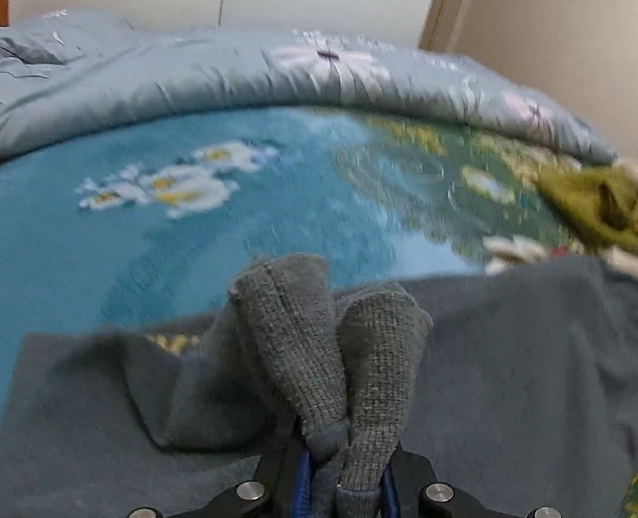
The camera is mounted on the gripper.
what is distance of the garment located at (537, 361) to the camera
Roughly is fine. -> Approximately 19 centimetres
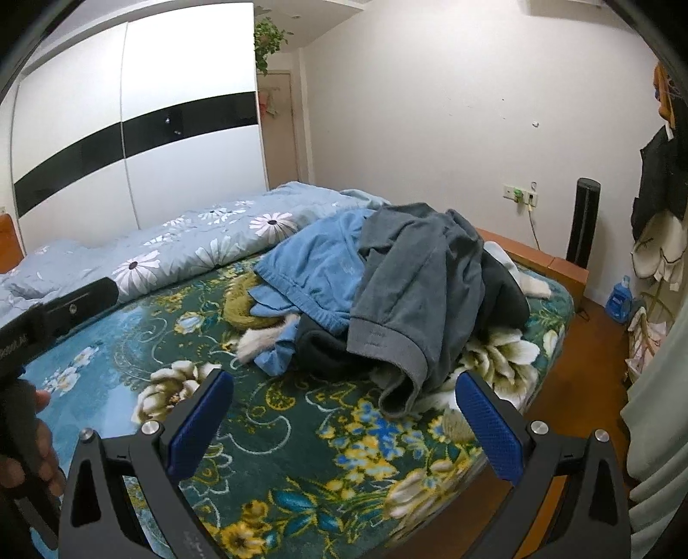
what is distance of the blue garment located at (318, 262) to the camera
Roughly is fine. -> Approximately 40 centimetres
